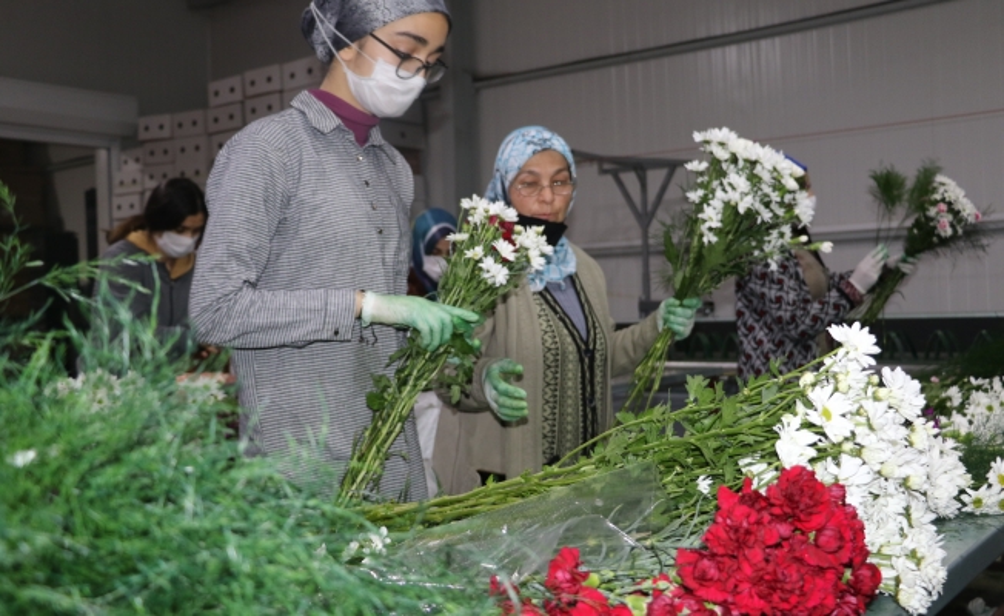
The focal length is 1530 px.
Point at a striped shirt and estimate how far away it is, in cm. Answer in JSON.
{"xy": [307, 287], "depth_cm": 246.8}
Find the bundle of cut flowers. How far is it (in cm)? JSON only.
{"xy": [467, 288], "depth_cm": 252.9}
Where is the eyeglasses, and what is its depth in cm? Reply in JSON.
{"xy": [414, 65], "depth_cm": 262.1}
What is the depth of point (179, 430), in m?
1.522
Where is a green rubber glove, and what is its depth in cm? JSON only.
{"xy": [418, 316], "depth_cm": 237.7}
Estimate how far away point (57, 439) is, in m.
1.450
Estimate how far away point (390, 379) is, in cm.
251.2
